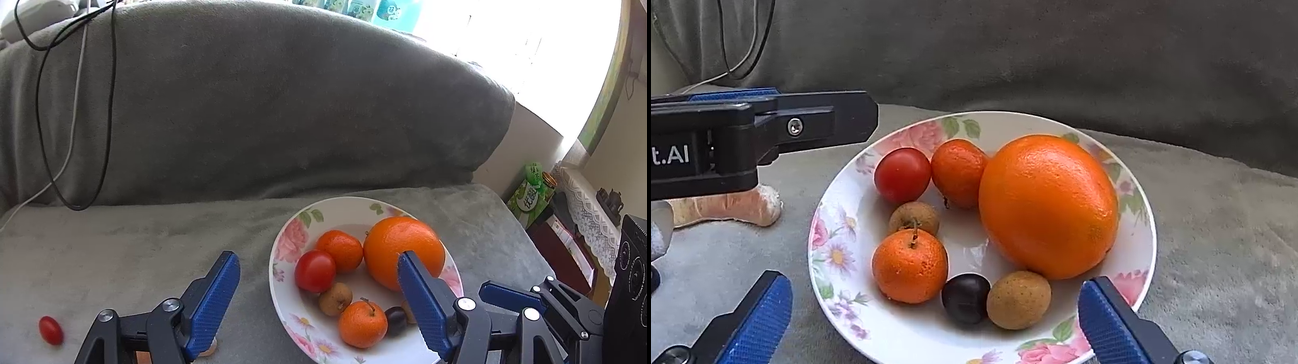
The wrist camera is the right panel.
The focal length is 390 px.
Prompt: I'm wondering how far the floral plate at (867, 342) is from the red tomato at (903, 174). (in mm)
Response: 94 mm

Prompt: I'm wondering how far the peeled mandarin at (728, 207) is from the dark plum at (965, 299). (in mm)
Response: 186 mm

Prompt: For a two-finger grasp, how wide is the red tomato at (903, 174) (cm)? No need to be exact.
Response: 3 cm

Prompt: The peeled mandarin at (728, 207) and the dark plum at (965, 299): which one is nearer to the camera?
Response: the dark plum

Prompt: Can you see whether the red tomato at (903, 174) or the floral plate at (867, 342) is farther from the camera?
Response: the red tomato

